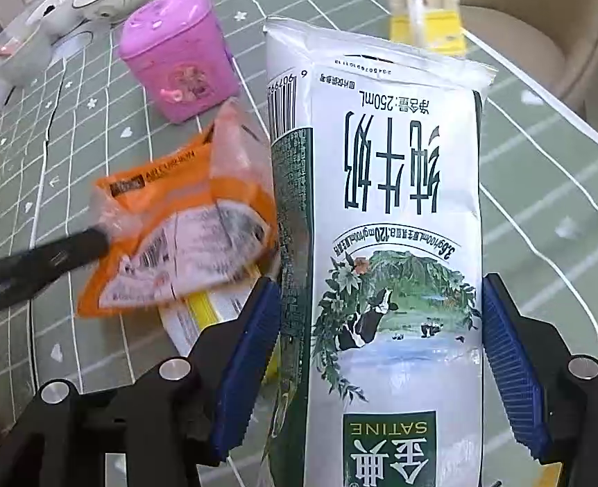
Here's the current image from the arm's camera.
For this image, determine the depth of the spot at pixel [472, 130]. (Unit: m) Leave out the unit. 0.115
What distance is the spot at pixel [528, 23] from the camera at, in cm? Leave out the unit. 74.7
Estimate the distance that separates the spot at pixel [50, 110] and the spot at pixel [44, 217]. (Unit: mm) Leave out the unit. 201
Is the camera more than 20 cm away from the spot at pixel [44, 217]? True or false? True
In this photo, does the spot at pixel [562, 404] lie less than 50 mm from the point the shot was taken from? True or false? False
